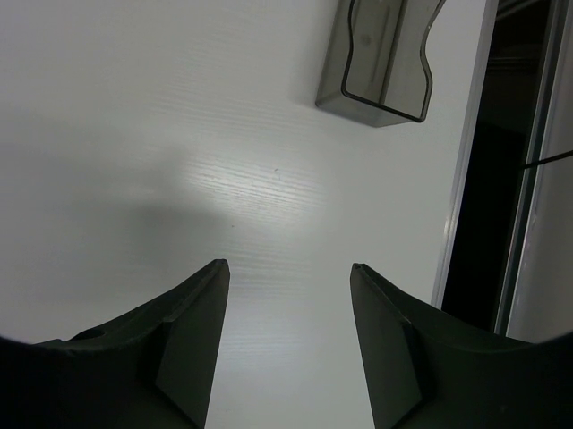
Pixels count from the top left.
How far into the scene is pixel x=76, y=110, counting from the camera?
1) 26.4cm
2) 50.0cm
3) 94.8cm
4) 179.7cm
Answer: 1
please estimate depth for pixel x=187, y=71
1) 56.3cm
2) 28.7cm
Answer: 2
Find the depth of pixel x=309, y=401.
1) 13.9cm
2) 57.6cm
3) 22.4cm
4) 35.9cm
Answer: 4
